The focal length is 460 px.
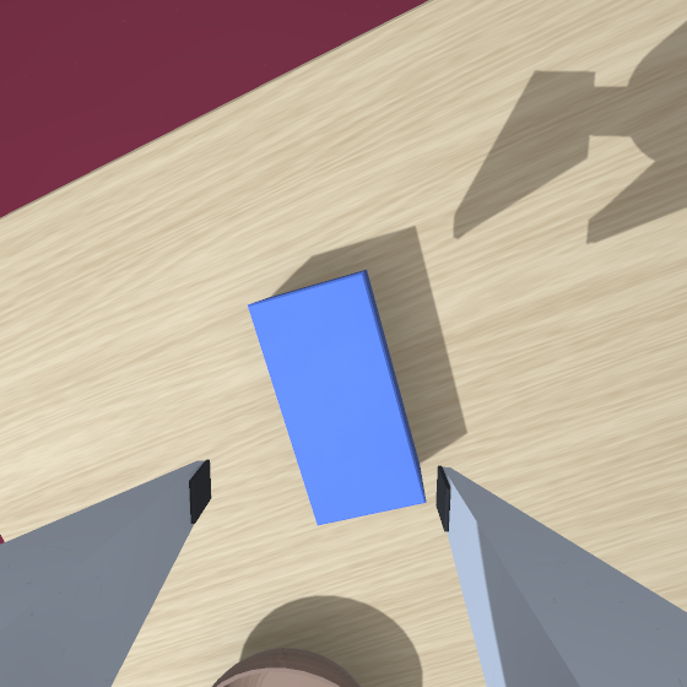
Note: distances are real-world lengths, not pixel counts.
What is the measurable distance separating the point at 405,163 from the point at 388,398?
136mm

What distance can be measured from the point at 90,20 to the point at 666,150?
1.31 m

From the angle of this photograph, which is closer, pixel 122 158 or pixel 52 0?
pixel 122 158

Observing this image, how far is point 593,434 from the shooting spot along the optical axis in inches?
11.23

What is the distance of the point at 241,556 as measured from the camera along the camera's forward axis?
323mm

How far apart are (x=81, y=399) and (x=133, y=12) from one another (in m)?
1.15

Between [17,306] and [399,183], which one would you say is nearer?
[399,183]

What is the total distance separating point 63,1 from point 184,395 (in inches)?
49.86

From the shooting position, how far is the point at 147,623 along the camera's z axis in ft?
1.12

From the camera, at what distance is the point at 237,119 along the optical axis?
26.9 centimetres

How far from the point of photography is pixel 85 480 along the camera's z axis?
0.32 metres

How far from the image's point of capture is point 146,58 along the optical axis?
108.2 centimetres

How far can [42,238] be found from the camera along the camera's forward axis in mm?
293

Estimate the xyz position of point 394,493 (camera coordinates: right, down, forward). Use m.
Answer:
(0.028, 0.083, 0.251)

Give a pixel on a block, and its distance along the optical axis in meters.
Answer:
(340, 398), 0.244 meters

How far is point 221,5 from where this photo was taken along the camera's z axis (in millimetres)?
1046

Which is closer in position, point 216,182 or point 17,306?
point 216,182

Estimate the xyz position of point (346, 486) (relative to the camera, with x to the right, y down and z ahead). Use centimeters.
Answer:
(0.2, 7.9, 25.3)
